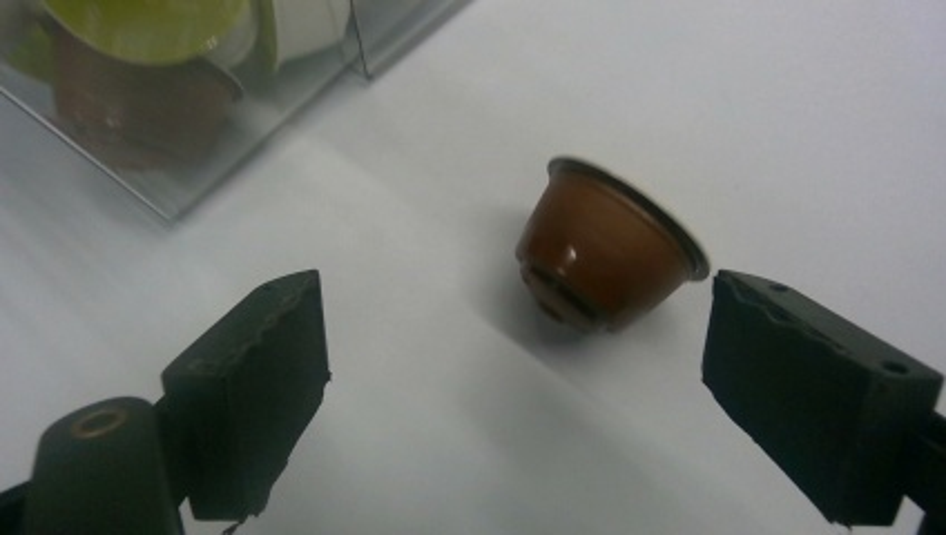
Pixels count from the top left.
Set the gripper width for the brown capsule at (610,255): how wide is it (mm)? 40
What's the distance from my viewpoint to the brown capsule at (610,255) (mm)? 117
